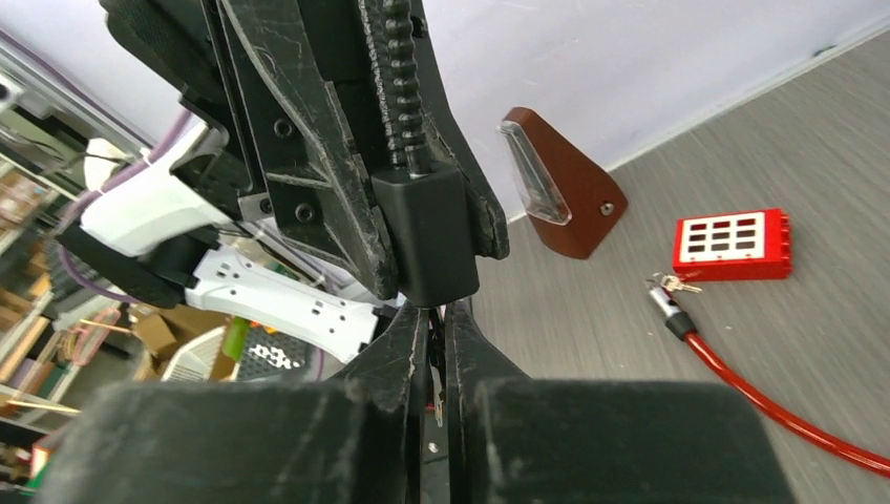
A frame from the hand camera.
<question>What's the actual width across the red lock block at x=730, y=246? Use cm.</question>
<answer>6.9 centimetres.</answer>
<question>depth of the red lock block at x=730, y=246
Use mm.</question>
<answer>450 millimetres.</answer>
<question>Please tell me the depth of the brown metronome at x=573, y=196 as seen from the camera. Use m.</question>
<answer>0.553 metres.</answer>
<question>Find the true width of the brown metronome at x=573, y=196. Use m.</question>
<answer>0.101 metres.</answer>
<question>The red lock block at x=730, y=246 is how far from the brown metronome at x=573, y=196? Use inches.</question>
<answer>7.0 inches.</answer>
